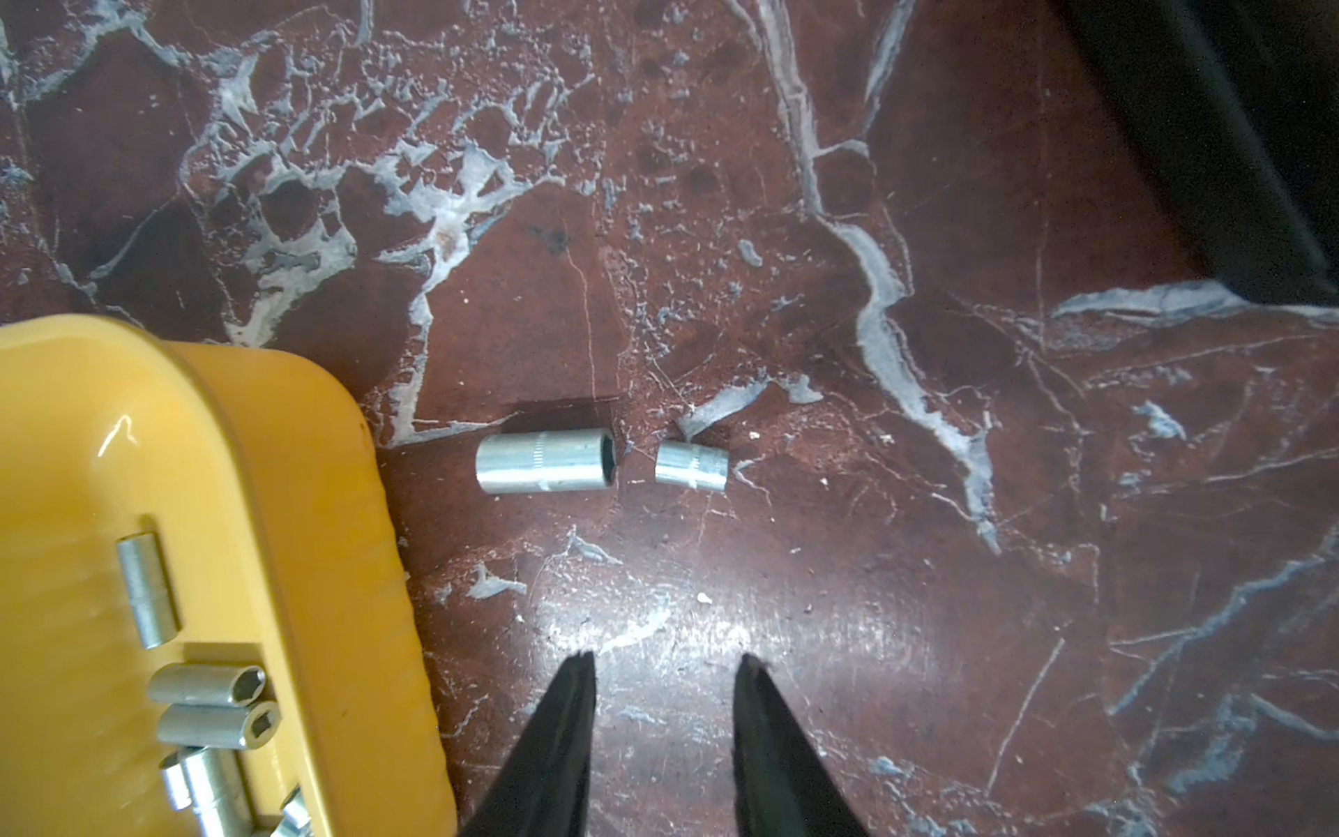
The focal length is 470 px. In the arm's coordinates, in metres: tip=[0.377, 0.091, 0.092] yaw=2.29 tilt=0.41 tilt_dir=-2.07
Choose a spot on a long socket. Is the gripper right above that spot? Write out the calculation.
Long socket: at (545, 461)
Spot straight below the gripper: (694, 540)
Offset right in the picture ≈ -0.050 m
Offset up in the picture ≈ 0.029 m
Picture right, in the arm's axes = (cos(yaw), sin(yaw)) = (cos(2.29), sin(2.29)) = (-0.659, 0.752)
Picture up, in the arm's axes = (-sin(yaw), cos(yaw)) = (-0.752, -0.659)
Move = offset right × picture right + offset up × picture up = -0.050 × (-0.659, 0.752) + 0.029 × (-0.752, -0.659) = (0.011, -0.057) m
Goal = tip + move = (0.377, 0.091) + (0.011, -0.057) = (0.388, 0.034) m
Length of the move = √(0.011² + (-0.057)²) = 0.058 m
Lined up (within 0.02 m)? 0.058 ≥ 0.02, so no
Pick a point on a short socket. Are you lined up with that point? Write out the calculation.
Short socket: at (692, 467)
Spot straight below the gripper: (694, 540)
Offset right in the picture ≈ 0.000 m
Offset up in the picture ≈ 0.028 m
Picture right, in the arm's axes = (cos(yaw), sin(yaw)) = (cos(2.29), sin(2.29)) = (-0.659, 0.752)
Picture up, in the arm's axes = (-sin(yaw), cos(yaw)) = (-0.752, -0.659)
Move = offset right × picture right + offset up × picture up = 0.000 × (-0.659, 0.752) + 0.028 × (-0.752, -0.659) = (-0.021, -0.018) m
Goal = tip + move = (0.377, 0.091) + (-0.021, -0.018) = (0.356, 0.073) m
Length of the move = √((-0.021)² + (-0.018)²) = 0.028 m
Lined up (within 0.02 m)? 0.028 ≥ 0.02, so no
